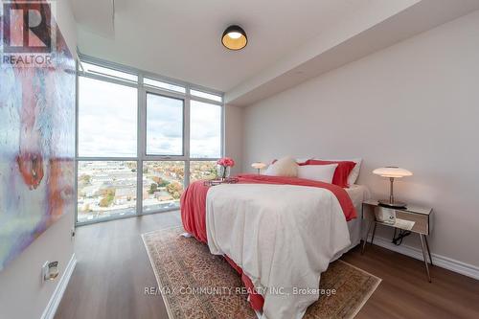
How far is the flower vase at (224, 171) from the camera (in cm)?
263.5
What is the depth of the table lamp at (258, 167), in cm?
372.3
